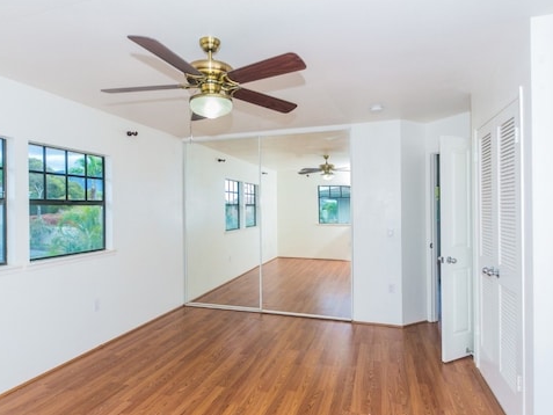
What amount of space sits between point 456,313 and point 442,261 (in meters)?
0.49

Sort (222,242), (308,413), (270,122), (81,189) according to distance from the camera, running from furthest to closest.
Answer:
(222,242) → (270,122) → (81,189) → (308,413)

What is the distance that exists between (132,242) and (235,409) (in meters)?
2.34

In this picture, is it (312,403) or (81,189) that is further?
(81,189)

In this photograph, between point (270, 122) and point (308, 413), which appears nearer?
point (308, 413)

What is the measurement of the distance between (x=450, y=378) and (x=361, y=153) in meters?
2.54

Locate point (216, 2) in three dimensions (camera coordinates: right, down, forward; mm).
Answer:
(-299, -1007, 1662)

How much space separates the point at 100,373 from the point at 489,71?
3999 mm

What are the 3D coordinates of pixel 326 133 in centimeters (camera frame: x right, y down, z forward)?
(65, -98, 451)

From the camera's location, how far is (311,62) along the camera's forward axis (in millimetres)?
2381

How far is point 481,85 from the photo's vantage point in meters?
2.79

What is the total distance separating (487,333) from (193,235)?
151 inches

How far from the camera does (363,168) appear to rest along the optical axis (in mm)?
4241

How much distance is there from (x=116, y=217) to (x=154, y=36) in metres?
2.32

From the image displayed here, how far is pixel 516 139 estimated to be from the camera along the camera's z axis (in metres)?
2.13

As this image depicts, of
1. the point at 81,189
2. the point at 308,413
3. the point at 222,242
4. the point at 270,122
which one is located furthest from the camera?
the point at 222,242

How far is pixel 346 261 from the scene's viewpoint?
26.4 feet

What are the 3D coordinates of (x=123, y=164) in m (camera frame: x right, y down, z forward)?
(-1.75, -0.50, 3.83)

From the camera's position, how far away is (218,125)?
4335mm

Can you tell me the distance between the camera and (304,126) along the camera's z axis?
440 centimetres

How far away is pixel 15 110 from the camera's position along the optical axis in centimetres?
270

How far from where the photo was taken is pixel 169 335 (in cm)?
383

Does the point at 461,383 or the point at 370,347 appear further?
the point at 370,347
